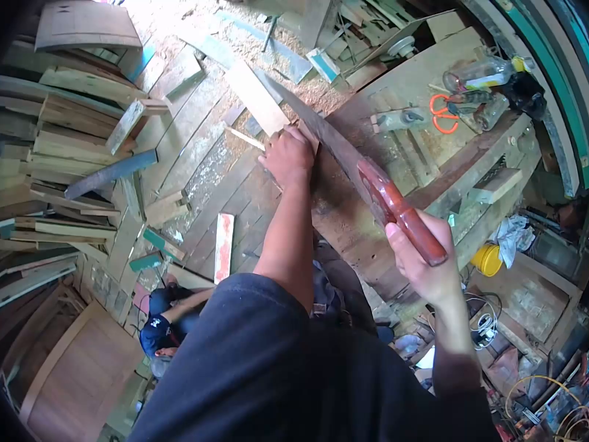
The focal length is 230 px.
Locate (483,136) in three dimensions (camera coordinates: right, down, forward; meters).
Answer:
(0.528, -0.245, 0.441)

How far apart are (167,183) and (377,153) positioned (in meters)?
1.326

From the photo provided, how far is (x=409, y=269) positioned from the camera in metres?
0.194

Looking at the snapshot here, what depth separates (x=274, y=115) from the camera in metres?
1.147

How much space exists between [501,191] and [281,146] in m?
0.576

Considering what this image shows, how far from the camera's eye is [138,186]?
1.270 meters

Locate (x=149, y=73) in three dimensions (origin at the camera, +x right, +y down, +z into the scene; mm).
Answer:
(-945, -947, 998)

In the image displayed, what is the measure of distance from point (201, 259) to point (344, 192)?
1262 mm

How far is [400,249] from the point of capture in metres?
0.205

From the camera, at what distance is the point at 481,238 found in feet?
1.813

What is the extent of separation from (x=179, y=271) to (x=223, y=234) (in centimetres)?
47.6

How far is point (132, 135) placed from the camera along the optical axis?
110.4cm

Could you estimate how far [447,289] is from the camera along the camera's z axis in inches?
7.23

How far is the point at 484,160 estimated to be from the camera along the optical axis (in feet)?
1.251

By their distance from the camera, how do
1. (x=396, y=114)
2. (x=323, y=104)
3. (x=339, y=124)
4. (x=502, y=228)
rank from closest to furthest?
(x=396, y=114) < (x=339, y=124) < (x=323, y=104) < (x=502, y=228)

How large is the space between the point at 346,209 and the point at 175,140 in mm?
1217

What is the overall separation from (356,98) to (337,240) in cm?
33.6

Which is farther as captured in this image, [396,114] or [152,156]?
[152,156]

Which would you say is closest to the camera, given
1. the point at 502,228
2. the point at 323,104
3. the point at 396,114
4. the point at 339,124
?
the point at 396,114

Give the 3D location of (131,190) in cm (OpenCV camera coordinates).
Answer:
(-111.9, -21.2, 124.7)

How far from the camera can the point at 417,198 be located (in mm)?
453

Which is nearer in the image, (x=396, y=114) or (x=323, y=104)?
(x=396, y=114)
